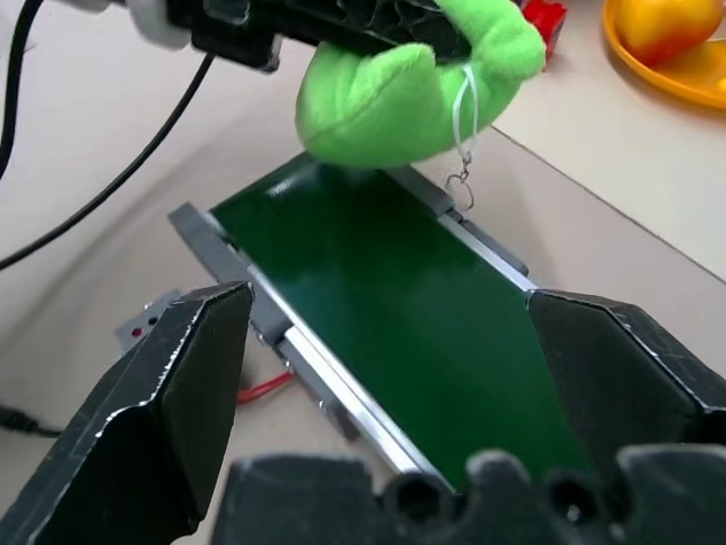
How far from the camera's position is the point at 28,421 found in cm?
22.4

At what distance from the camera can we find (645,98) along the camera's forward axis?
0.34m

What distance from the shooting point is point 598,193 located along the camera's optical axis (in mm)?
299

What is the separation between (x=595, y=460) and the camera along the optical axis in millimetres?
79

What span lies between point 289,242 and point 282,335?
4.8 centimetres

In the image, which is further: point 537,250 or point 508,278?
point 537,250

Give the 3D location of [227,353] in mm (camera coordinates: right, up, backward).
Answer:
(-25, -15, -83)

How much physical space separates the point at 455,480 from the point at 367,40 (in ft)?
0.50

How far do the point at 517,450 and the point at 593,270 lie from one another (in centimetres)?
15.0

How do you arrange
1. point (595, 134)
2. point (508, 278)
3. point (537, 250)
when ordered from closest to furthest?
point (508, 278), point (537, 250), point (595, 134)

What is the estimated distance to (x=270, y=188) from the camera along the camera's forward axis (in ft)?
0.77

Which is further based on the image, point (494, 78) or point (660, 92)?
point (660, 92)

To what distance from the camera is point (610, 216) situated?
29.0cm

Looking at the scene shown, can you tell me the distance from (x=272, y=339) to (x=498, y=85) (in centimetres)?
12.9

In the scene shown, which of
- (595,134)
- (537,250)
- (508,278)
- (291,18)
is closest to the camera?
(291,18)

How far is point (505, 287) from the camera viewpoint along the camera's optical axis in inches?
7.82

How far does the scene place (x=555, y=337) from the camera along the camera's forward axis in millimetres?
91

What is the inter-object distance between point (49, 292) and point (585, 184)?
0.35 metres

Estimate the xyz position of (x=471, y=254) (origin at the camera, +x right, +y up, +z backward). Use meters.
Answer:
(0.050, 0.009, -0.209)

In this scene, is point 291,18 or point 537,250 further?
point 537,250

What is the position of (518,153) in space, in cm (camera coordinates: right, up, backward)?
(11.1, 8.5, -32.1)

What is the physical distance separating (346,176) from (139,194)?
0.16m

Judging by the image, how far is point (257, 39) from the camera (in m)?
0.16
